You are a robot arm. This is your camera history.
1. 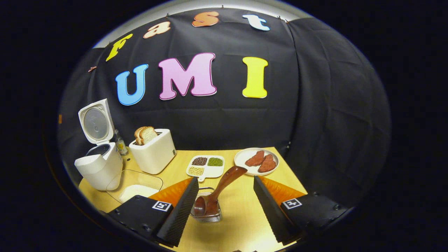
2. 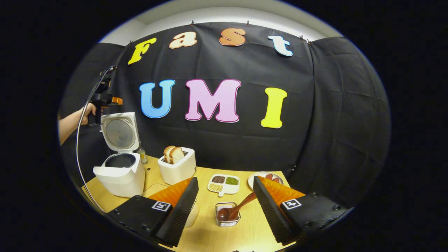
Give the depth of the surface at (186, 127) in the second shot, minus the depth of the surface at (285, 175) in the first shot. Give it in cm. 36.6 cm
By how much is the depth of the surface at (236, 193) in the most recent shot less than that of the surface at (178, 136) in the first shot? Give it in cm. 22.7 cm
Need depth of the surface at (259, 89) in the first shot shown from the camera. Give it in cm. 62.5 cm
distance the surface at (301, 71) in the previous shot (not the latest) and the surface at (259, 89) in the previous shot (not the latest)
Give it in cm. 42.0 cm
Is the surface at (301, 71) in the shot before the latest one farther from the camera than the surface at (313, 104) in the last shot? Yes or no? No
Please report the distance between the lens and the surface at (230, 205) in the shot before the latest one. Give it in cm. 26.3 cm
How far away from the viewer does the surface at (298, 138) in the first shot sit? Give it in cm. 72.3 cm
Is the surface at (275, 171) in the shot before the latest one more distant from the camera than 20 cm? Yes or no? Yes
